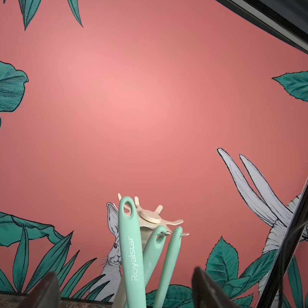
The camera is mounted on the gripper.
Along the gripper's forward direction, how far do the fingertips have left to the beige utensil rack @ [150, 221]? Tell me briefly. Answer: The approach-axis offset between the TCP and the beige utensil rack @ [150, 221] is 0.131 m.
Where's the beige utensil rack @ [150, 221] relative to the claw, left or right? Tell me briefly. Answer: In this image, the beige utensil rack @ [150, 221] sits on the gripper's right.
